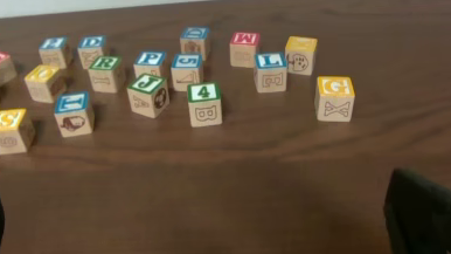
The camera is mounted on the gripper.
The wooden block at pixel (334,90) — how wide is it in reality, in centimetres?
3 centimetres
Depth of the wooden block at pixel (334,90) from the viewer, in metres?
0.34 metres
